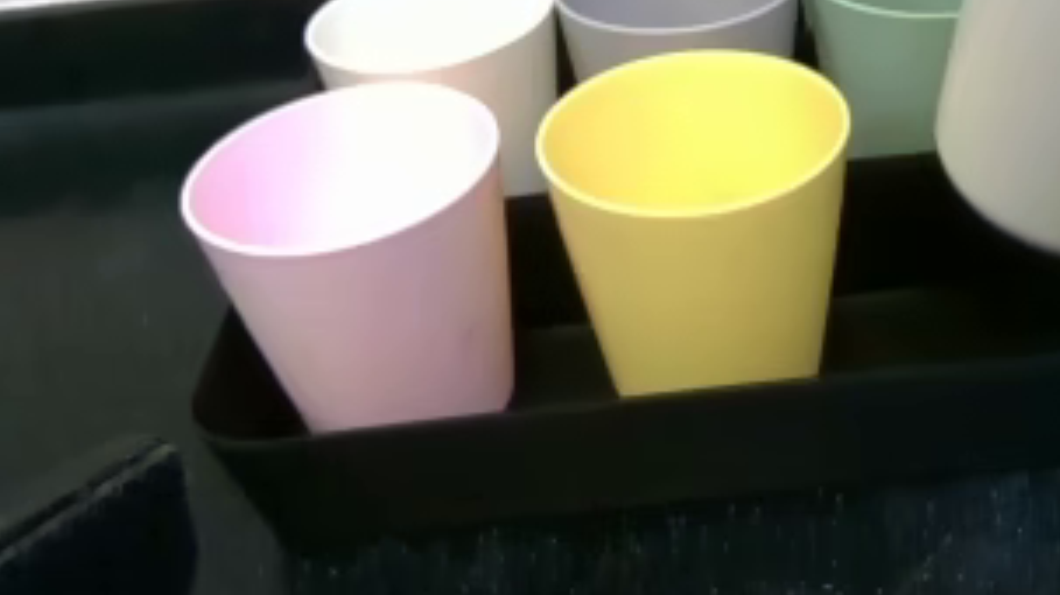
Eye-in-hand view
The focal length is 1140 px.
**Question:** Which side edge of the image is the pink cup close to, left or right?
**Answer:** left

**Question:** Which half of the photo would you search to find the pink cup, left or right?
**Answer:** left

